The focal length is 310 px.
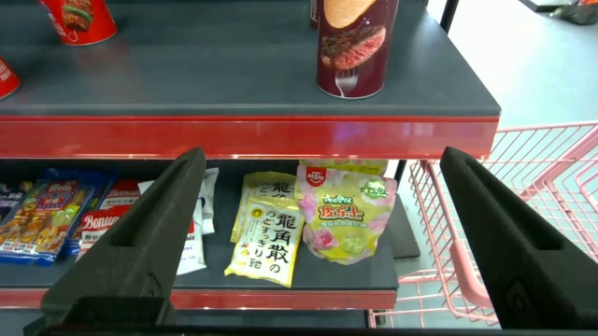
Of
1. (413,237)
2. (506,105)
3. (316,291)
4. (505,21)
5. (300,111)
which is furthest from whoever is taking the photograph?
(505,21)

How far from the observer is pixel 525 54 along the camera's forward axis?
2366 millimetres

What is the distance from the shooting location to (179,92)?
291 mm

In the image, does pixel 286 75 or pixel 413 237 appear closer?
pixel 286 75

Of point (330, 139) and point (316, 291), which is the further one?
point (316, 291)

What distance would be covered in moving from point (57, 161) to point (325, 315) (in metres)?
0.83

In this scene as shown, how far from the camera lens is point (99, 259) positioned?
0.238 feet

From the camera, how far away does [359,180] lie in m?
0.51

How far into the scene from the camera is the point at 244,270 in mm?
581

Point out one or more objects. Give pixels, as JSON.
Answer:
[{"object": "pink wire cart", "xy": [464, 273]}]

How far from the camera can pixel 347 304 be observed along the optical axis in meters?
0.58

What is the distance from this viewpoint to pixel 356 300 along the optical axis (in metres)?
0.58

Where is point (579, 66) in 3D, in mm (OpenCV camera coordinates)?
(2082, -754, 2250)

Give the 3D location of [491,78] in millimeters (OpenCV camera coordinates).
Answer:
(1382, -640, 2161)

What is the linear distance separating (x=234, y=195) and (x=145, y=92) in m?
0.45

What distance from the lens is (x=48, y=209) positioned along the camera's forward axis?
66.5 cm

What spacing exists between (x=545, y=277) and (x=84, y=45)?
1.577 feet

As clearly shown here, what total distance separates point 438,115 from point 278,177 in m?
0.50
